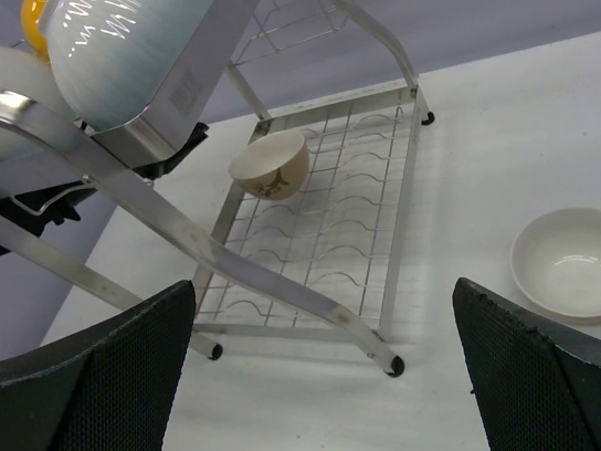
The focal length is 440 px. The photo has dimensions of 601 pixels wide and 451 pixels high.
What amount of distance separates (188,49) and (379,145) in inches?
16.95

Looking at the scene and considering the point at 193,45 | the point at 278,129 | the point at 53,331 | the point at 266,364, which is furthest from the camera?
the point at 53,331

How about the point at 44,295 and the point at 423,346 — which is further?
the point at 44,295

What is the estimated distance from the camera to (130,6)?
0.223 m

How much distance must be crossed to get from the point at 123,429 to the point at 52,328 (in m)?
0.862

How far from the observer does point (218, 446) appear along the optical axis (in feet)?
1.710

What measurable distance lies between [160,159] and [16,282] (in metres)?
0.748

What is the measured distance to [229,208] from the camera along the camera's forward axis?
666 mm

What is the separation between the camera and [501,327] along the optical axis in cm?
10.4

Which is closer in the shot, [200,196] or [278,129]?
[278,129]

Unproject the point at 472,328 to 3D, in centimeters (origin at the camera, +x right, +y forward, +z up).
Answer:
(5.1, 12.5, -3.1)

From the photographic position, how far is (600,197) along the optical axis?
18.03 inches

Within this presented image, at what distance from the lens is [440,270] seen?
0.507 m

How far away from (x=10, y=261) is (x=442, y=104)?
81.9 cm

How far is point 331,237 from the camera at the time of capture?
0.557 metres

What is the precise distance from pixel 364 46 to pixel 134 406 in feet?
2.396

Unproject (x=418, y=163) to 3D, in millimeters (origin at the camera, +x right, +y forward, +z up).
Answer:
(170, 617, 90)

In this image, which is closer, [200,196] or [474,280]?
[474,280]

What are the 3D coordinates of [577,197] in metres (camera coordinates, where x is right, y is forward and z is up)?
(0.314, 0.471, 0.032)

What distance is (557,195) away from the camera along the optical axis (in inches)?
19.08

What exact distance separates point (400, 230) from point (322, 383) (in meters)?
0.203

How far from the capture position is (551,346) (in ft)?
0.268

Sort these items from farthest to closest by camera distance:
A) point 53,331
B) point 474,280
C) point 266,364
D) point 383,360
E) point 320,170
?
point 53,331 → point 320,170 → point 266,364 → point 474,280 → point 383,360
